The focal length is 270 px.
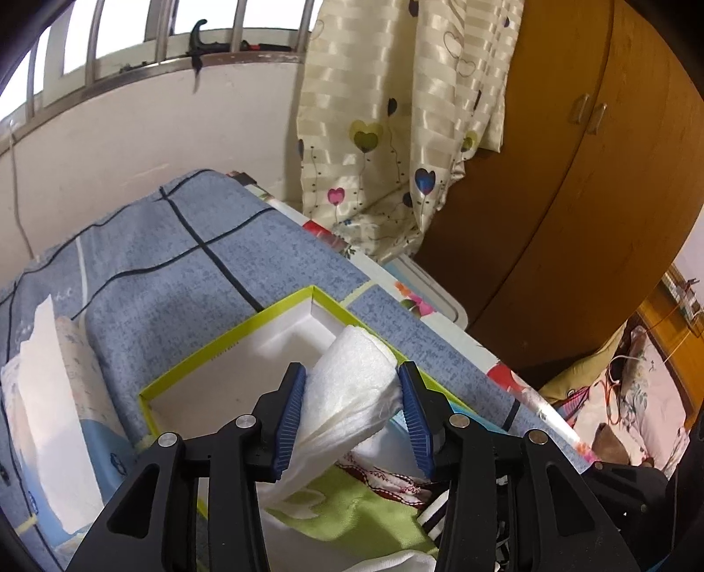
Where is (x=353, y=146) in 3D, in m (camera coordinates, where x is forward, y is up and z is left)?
(0.495, 0.314, -0.004)

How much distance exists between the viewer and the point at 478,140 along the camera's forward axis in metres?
0.610

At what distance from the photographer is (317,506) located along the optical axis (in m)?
0.101

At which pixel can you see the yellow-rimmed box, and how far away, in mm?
[229,341], 164 mm

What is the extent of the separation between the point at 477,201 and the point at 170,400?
87.6 centimetres

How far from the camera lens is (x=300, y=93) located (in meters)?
0.438

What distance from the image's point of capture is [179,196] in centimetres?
31.2

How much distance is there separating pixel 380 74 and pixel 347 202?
301 mm

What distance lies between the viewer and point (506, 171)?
2.068ft

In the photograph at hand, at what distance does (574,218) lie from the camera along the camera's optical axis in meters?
0.525

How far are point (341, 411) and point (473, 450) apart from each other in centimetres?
5.3

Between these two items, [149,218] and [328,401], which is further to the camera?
[149,218]

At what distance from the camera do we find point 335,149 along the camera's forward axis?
49.9cm

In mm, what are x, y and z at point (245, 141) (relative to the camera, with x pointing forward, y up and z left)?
(453, 320, 214)

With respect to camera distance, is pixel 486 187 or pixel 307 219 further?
pixel 486 187

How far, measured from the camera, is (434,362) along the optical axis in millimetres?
202

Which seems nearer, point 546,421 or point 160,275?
point 546,421

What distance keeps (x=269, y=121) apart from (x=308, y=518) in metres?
0.606
